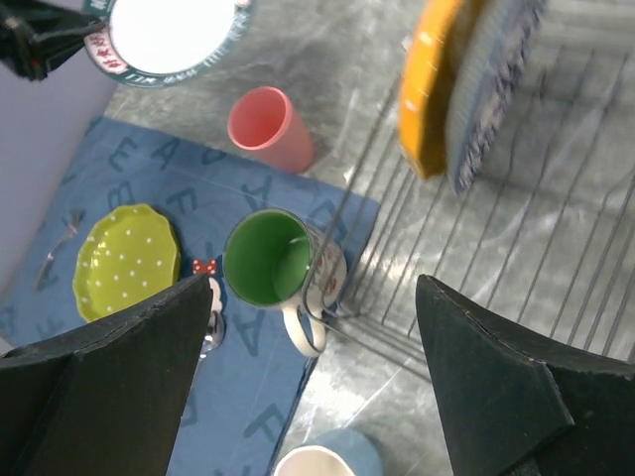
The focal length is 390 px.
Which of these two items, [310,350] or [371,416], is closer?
[310,350]

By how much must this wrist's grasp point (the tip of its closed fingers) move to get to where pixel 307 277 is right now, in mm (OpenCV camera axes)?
(-11, 20, 211)

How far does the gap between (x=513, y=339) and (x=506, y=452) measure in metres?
0.022

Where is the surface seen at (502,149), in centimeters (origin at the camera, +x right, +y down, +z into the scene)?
(20.2, -9.8, 44.1)

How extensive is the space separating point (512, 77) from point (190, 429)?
1.858 feet

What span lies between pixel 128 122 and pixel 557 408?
0.758 meters

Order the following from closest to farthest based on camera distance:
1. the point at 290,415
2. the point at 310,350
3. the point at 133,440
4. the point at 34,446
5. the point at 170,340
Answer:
the point at 34,446 → the point at 133,440 → the point at 170,340 → the point at 310,350 → the point at 290,415

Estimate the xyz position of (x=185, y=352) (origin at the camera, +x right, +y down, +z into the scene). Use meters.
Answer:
(-0.045, 0.037, 0.124)

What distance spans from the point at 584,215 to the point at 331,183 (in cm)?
28.5

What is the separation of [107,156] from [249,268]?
1.352 feet

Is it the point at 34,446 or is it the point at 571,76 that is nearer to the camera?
the point at 34,446

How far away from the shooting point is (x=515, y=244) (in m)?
0.414

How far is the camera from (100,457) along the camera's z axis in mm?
80

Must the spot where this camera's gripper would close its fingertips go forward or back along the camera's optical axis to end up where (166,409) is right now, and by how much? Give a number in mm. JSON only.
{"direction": "back", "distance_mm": 40}

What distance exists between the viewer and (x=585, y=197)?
0.400 metres

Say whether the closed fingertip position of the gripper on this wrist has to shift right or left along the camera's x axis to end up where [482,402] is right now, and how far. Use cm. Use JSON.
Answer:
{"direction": "right", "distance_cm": 4.0}

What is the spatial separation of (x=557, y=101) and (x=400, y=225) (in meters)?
0.222

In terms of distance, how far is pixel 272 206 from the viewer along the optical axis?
1.728ft

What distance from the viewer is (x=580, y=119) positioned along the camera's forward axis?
1.376ft

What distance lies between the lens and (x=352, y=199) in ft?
1.600

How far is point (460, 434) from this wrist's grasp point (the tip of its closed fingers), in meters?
0.072

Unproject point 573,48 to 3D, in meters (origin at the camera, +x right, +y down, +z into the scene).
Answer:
(0.284, -0.214, 0.439)

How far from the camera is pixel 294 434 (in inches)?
17.65

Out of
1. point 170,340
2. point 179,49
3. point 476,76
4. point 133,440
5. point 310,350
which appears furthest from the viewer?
point 179,49

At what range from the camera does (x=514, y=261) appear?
0.410 m

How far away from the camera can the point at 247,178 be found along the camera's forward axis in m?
0.551

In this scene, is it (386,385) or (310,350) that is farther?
(386,385)
